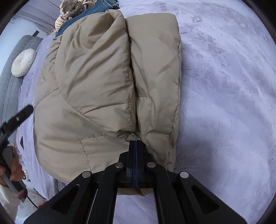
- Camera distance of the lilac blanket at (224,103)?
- 10.1 centimeters
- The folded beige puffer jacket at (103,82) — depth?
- 10.7 centimeters
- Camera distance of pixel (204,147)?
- 11.4 centimeters
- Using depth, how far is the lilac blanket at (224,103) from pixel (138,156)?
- 12.7 centimeters
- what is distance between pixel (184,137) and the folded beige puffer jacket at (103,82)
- 12.1 centimeters
